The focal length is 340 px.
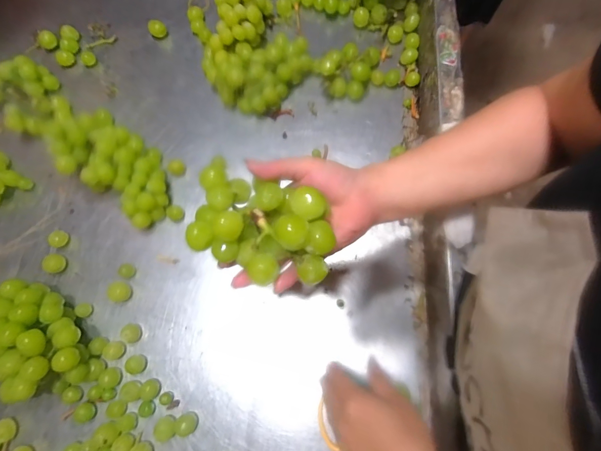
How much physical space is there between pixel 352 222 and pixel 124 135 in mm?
406

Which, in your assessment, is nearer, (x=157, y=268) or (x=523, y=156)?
(x=523, y=156)

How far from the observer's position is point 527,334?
0.166m

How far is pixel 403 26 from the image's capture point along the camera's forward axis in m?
0.570

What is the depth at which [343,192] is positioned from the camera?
0.296 meters

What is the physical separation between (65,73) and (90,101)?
0.265ft

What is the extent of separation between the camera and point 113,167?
1.536 feet

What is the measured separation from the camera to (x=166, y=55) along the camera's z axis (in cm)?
59.9

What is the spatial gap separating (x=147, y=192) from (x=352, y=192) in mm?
319

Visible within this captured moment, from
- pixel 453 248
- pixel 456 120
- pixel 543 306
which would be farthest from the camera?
pixel 456 120

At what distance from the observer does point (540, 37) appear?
1426 mm

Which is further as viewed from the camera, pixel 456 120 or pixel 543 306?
pixel 456 120

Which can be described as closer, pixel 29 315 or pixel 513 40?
pixel 29 315

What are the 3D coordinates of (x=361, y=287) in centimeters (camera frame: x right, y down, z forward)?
(8.4, 8.5, 46.4)

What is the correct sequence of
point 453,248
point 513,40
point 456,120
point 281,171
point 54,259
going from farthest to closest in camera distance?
1. point 513,40
2. point 54,259
3. point 456,120
4. point 453,248
5. point 281,171

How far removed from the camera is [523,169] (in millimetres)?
303

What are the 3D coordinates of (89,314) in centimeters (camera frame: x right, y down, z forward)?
(-29.2, 12.3, 46.9)

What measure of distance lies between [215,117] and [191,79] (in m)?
0.099

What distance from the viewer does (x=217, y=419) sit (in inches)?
16.84

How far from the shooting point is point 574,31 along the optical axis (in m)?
1.421

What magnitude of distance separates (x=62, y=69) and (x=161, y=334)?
0.497m

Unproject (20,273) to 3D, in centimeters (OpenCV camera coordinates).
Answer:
(-41.2, 7.0, 49.9)

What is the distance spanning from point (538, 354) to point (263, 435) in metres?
0.367
